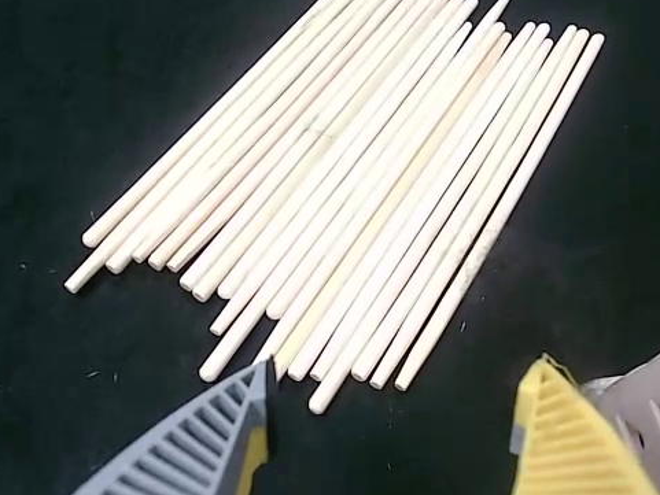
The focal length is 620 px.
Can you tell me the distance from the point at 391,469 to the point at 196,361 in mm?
67

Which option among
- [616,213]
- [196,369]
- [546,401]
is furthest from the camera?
[616,213]

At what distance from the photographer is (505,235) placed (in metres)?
0.228

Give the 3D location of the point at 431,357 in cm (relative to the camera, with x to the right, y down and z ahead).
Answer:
(3.3, 3.6, 20.2)

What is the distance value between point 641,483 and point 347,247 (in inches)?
5.07

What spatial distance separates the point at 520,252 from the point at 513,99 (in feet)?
0.227

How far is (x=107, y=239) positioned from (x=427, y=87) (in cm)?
13.7

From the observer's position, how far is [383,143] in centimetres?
23.7

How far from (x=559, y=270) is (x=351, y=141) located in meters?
0.088

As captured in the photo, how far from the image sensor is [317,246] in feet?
0.698

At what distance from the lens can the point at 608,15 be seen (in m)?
0.292

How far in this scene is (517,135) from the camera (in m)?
0.249

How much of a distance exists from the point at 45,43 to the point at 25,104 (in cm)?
3.0

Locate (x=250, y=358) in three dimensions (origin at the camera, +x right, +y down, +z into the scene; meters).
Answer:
(-0.025, 0.035, 0.193)

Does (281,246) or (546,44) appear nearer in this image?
(281,246)

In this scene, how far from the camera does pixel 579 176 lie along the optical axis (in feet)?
0.806

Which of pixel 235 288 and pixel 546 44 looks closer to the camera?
pixel 235 288

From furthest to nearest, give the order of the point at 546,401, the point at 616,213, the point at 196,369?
the point at 616,213
the point at 196,369
the point at 546,401

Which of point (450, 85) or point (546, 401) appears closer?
point (546, 401)

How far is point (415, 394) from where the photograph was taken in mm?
196

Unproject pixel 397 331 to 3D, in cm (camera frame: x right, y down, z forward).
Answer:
(2.2, 2.7, 20.3)

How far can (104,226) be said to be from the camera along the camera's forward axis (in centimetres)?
20.6

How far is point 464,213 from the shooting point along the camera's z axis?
0.746ft
